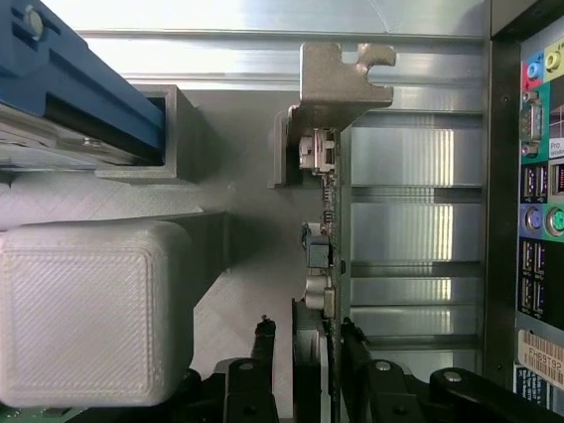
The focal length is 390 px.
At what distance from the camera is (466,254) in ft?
0.677

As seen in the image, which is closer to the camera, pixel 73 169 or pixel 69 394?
pixel 69 394

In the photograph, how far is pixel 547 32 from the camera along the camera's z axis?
170mm

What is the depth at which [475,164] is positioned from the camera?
0.206 meters

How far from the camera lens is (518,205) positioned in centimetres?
18.8

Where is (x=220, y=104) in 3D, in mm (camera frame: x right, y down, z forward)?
(-31, -54, 198)

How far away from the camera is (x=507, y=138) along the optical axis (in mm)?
188

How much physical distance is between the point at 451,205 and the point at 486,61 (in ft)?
0.247

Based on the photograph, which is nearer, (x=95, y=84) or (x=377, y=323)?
(x=95, y=84)

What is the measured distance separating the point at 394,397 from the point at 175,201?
0.476ft

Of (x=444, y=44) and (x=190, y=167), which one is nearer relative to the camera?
(x=190, y=167)

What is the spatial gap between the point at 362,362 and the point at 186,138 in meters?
0.118

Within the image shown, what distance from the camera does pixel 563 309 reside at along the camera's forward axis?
0.524 ft

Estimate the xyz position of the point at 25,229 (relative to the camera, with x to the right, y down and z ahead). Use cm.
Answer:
(-4.0, 0.3, 6.1)

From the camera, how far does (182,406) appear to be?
9.5 centimetres

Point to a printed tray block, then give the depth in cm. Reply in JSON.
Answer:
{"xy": [93, 312], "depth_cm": 5.9}

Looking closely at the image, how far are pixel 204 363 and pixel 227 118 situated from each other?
12.6 centimetres

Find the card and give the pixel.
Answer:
(331, 212)

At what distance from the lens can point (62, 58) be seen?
0.086m
